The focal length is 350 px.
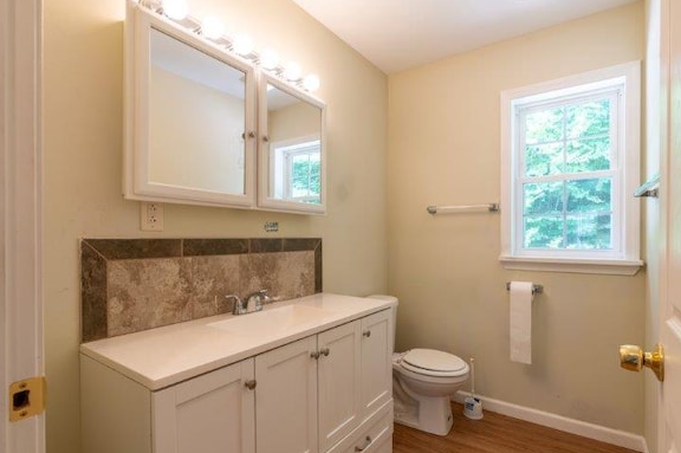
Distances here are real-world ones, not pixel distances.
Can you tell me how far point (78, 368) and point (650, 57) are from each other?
2.86 metres

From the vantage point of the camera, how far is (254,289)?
172 cm

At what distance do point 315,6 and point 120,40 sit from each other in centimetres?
121

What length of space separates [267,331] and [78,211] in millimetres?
788

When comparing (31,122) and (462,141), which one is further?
(462,141)

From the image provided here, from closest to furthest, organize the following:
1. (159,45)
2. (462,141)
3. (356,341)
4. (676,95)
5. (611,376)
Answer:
(676,95) → (159,45) → (356,341) → (611,376) → (462,141)

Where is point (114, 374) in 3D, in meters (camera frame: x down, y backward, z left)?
(0.43, -0.99, 0.67)

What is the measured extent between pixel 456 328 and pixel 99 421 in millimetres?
2189

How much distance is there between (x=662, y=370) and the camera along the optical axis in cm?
67

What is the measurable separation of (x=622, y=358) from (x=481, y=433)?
176cm

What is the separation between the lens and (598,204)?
2193mm

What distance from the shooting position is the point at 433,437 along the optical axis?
6.79 feet

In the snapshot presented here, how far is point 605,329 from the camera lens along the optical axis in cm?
207

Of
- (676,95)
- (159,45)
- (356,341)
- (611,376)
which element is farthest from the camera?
(611,376)

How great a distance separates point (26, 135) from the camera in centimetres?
49

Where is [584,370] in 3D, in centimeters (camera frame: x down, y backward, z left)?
(88, -211, -148)

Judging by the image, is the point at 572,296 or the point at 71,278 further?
the point at 572,296

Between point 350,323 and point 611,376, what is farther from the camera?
point 611,376

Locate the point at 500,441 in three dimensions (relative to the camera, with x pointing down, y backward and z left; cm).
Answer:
(127, -203, -94)

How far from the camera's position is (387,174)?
2.90 m

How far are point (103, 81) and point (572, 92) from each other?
2.56m

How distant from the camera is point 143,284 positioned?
1.28 metres

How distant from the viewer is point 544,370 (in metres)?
2.23
